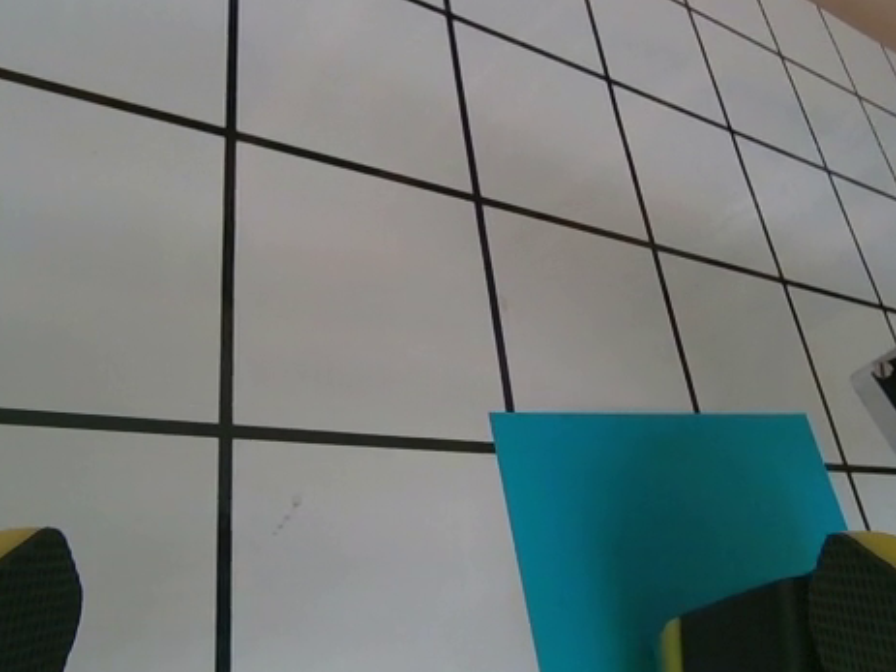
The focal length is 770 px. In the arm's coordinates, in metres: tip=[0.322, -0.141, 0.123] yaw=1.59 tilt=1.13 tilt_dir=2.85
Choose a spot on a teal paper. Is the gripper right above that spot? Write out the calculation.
Teal paper: at (645, 516)
Going straight down, the gripper lands at: (171, 662)
Error right in the picture ≈ 0.159 m
Error up in the picture ≈ 0.059 m
Picture right, in the arm's axes = (cos(yaw), sin(yaw)) = (cos(1.59), sin(1.59)) = (-0.019, 1.000)
Picture up, in the arm's axes = (-sin(yaw), cos(yaw)) = (-1.000, -0.019)
Move = error right × picture right + error up × picture up = 0.159 × (-0.019, 1.000) + 0.059 × (-1.000, -0.019) = (-0.062, 0.158) m
Goal = tip + move = (0.322, -0.141) + (-0.062, 0.158) = (0.260, 0.017) m
Distance to move = √((-0.062)² + 0.158²) = 0.170 m
Lined up (within 0.02 m)? 0.170 ≥ 0.02, so no
